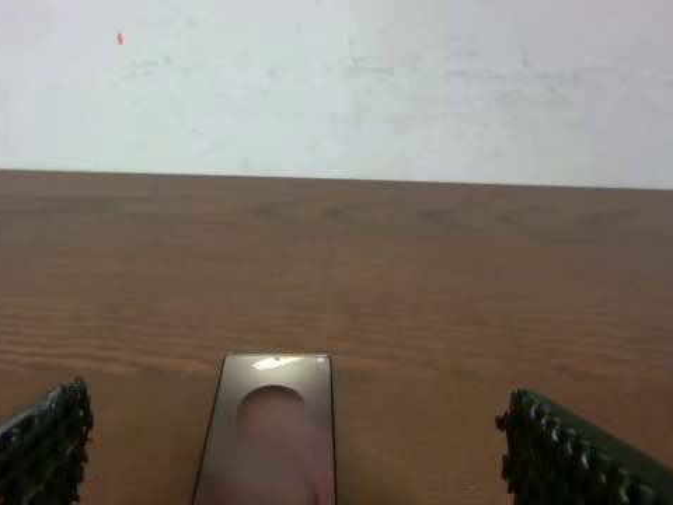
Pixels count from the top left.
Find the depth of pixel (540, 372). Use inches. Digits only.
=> 13.6
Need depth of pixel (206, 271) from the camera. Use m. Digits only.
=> 0.418
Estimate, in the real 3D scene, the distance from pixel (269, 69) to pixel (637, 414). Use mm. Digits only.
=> 485
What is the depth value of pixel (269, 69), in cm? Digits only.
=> 53.7
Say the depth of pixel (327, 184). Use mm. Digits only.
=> 601
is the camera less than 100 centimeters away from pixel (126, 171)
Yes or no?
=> Yes.
